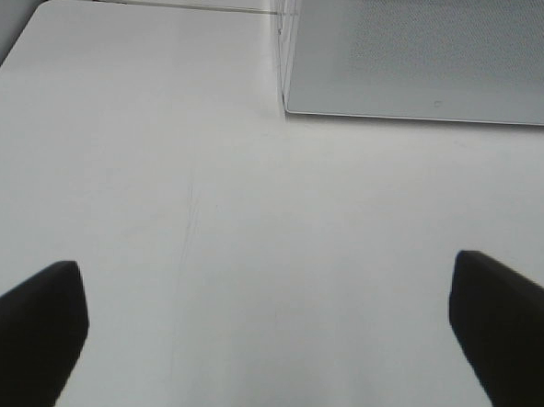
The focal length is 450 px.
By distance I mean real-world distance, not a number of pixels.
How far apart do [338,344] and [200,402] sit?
113 mm

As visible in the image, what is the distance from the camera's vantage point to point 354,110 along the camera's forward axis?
1.692 feet

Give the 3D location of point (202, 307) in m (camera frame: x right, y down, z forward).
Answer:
(-0.057, 0.085, 0.381)

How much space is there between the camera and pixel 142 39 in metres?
0.614

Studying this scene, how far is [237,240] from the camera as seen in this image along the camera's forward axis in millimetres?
424

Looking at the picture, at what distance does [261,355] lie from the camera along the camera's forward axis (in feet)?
1.180

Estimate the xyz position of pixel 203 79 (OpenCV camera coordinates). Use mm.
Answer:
(-86, -158, 569)

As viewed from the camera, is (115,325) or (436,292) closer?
(115,325)

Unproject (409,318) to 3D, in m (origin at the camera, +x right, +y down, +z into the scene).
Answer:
(0.115, 0.096, 0.389)

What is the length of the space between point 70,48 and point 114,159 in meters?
0.218

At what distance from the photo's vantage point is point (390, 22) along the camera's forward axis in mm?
427

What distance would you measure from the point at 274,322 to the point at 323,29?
0.886 ft

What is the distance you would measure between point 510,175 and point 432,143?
0.289ft

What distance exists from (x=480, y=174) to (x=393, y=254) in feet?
0.512

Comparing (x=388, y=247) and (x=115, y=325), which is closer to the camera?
(x=115, y=325)

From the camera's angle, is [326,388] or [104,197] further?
[104,197]

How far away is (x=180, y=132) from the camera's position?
0.507 m

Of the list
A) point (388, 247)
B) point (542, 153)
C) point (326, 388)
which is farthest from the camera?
point (542, 153)

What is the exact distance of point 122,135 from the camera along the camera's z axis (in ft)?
1.635

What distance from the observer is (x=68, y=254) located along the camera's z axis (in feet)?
1.322

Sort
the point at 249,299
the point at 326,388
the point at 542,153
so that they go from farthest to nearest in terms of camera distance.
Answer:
1. the point at 542,153
2. the point at 249,299
3. the point at 326,388

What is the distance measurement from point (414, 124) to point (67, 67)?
1.422 feet

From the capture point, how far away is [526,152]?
523mm
